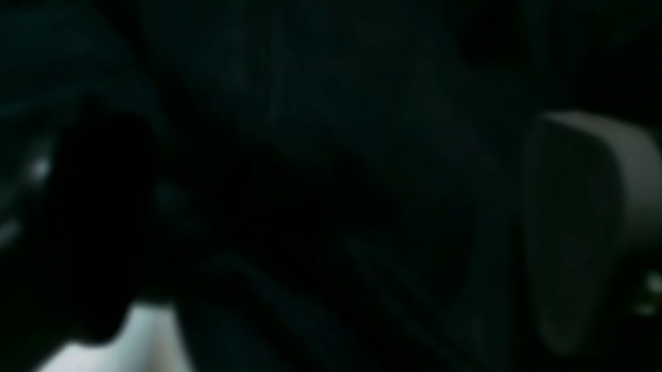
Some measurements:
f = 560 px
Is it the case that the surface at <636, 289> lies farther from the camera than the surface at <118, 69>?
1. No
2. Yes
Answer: 1
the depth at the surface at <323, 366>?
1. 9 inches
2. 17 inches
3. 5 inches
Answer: 3
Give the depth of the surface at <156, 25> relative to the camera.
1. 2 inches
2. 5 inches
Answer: 2
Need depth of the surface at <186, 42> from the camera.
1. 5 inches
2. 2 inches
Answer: 1
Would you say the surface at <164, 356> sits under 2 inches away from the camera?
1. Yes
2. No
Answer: 2
